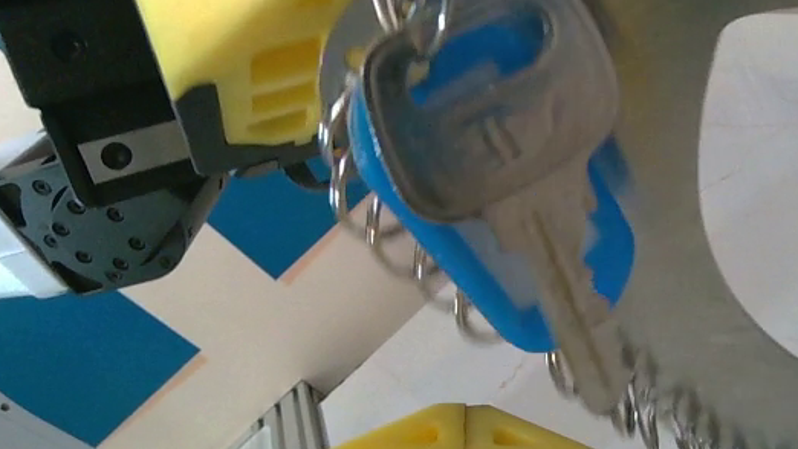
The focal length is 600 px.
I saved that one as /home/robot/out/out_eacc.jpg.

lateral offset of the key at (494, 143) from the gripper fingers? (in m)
right: 0.002 meters
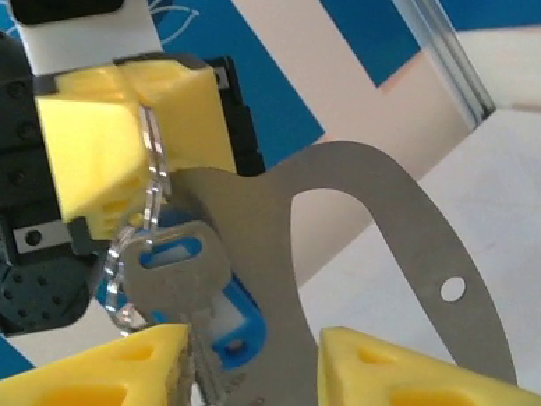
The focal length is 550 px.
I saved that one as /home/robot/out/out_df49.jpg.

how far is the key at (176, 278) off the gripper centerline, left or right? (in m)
left: 0.018 meters
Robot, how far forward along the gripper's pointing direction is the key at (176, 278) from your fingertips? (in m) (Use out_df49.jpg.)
approx. 0.030 meters
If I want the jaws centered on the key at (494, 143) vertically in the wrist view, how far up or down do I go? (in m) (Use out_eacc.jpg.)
up: 0.052 meters
